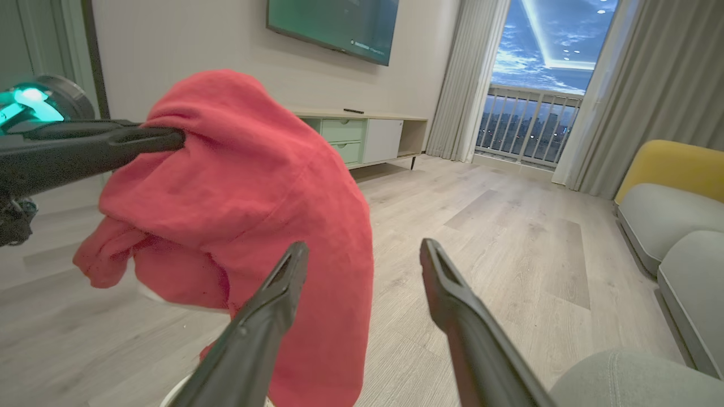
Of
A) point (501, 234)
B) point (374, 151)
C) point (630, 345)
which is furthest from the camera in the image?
point (374, 151)

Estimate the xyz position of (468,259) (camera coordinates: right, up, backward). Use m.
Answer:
(0.483, -0.250, -1.270)

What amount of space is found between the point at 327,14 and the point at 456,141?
7.598 feet

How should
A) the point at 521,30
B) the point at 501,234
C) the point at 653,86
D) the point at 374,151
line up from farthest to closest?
the point at 521,30, the point at 653,86, the point at 374,151, the point at 501,234

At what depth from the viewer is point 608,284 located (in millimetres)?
1218

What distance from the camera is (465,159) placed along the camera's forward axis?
11.401 ft

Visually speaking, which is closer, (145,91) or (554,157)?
(145,91)

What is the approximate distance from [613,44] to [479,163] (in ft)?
5.46

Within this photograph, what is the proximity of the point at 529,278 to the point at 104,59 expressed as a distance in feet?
6.23

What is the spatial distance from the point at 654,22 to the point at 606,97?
27.41 inches

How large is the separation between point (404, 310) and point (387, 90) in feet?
7.06

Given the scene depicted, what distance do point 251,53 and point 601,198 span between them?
10.859ft

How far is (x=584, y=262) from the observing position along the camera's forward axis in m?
1.39

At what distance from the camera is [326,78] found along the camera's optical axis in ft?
6.32

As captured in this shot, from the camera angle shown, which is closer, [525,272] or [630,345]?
[630,345]

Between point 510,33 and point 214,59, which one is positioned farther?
point 510,33

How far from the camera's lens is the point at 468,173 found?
9.641ft

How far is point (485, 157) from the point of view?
3.45 m

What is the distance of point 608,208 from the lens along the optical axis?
7.869ft

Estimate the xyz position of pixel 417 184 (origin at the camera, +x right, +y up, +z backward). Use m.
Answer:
(0.456, 0.157, -2.304)

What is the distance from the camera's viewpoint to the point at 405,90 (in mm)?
2816

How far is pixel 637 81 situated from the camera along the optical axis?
2460 millimetres

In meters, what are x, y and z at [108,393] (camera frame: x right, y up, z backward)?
(-0.527, -0.395, -0.556)
